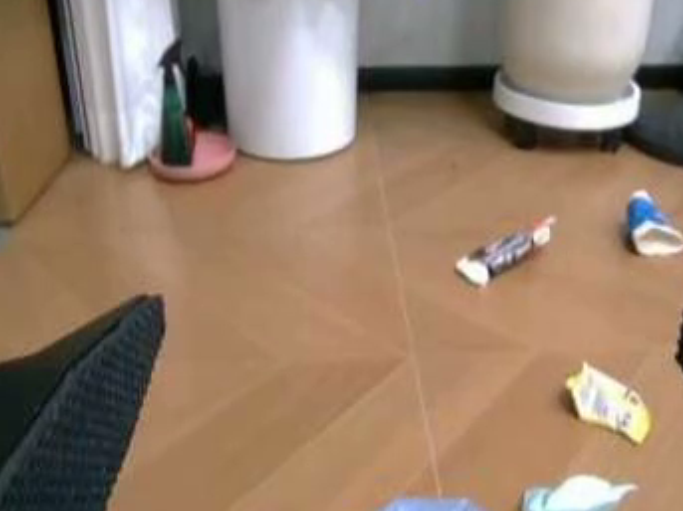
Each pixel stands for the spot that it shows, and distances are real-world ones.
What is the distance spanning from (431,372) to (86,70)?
3.486 ft

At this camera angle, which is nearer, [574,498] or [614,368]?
[574,498]

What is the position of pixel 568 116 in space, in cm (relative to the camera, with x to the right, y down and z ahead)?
(57.4, -26.1, 162.4)

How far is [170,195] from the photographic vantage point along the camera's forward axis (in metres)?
1.491

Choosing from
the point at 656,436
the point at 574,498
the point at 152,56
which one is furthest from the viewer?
the point at 152,56

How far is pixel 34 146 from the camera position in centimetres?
148.9

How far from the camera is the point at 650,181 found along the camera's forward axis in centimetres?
154.3

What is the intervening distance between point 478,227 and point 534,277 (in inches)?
7.51

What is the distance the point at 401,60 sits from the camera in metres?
2.112

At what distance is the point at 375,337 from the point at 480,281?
0.812 feet

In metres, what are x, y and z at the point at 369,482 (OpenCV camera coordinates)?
(0.035, 0.219, 0.810)

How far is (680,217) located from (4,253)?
1419mm

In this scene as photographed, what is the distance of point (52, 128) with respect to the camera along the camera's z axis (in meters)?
1.577

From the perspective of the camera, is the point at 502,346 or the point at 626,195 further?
the point at 626,195

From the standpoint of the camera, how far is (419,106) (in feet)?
6.584

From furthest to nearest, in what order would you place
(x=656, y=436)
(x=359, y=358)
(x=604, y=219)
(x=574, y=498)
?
(x=604, y=219), (x=359, y=358), (x=656, y=436), (x=574, y=498)

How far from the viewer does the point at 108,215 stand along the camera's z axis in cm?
141.8

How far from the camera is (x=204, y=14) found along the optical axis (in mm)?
1954

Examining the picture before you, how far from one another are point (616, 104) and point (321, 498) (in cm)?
123.3

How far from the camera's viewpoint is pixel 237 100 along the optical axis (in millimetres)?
1642

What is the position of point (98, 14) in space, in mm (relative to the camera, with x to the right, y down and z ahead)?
(-556, -410, 1525)

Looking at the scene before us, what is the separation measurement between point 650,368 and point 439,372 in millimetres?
334
